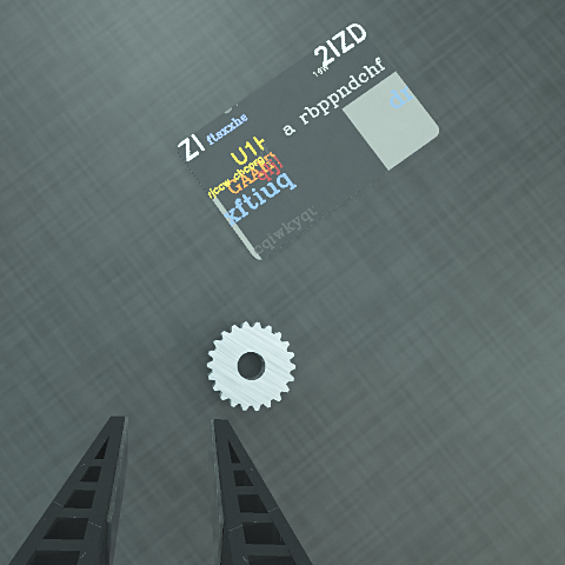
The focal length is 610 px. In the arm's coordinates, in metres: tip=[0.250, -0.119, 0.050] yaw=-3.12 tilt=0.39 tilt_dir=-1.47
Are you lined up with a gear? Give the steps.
Gear: pixel (267, 374)
Spot straight below the gripper: (176, 406)
Offset right in the image ≈ 0.031 m
Offset up in the image ≈ 0.013 m
Image right, in the arm's axes = (cos(yaw), sin(yaw)) = (cos(-3.12), sin(-3.12)) = (-1.000, -0.022)
Image up, in the arm's axes = (-sin(yaw), cos(yaw)) = (0.022, -1.000)
Move = offset right × image right + offset up × image up = 0.031 × (-1.000, -0.022) + 0.013 × (0.022, -1.000) = (-0.031, -0.014) m
New position = tip + move = (0.250, -0.119) + (-0.031, -0.014) = (0.219, -0.133) m
Distance to move = √((-0.031)² + (-0.014)²) = 0.034 m
Lined up (within 0.02 m)? 0.034 ≥ 0.02, so no
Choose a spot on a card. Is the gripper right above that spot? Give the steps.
Card: pixel (307, 141)
Spot straight below the gripper: (176, 406)
Offset right in the image ≈ 0.045 m
Offset up in the image ≈ 0.100 m
Image right, in the arm's axes = (cos(yaw), sin(yaw)) = (cos(-3.12), sin(-3.12)) = (-1.000, -0.022)
Image up, in the arm's axes = (-sin(yaw), cos(yaw)) = (0.022, -1.000)
Move = offset right × image right + offset up × image up = 0.045 × (-1.000, -0.022) + 0.100 × (0.022, -1.000) = (-0.043, -0.101) m
New position = tip + move = (0.250, -0.119) + (-0.043, -0.101) = (0.207, -0.220) m
Distance to move = √((-0.043)² + (-0.101)²) = 0.110 m
Lined up (within 0.02 m)? 0.110 ≥ 0.02, so no
